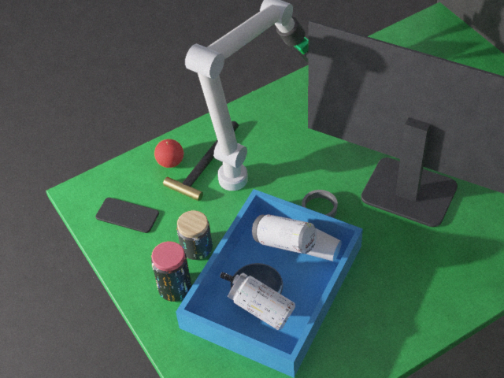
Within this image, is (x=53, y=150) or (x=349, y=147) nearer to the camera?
(x=349, y=147)

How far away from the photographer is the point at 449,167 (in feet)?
7.016

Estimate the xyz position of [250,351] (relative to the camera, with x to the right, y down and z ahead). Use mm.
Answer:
(-4, 370, 1975)

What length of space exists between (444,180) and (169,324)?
0.816m

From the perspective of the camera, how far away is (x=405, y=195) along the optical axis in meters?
2.255

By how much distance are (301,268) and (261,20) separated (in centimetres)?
62.0

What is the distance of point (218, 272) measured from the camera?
2147 millimetres

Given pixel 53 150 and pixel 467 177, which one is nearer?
pixel 467 177

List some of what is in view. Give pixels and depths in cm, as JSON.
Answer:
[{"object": "jar", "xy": [194, 235], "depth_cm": 210.0}, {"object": "hammer", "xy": [194, 174], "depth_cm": 232.8}]

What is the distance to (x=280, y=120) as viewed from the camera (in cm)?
247.0

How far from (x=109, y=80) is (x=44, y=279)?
3.274 feet

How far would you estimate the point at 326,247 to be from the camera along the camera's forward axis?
6.922 feet

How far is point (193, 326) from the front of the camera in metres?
2.018

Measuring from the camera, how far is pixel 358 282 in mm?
2120

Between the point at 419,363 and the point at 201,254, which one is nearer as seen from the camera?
the point at 419,363

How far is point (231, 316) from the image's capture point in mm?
2073

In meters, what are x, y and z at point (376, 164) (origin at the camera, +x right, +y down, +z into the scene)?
(0.336, -0.065, 2.351)

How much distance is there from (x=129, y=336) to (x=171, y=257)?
3.169 ft
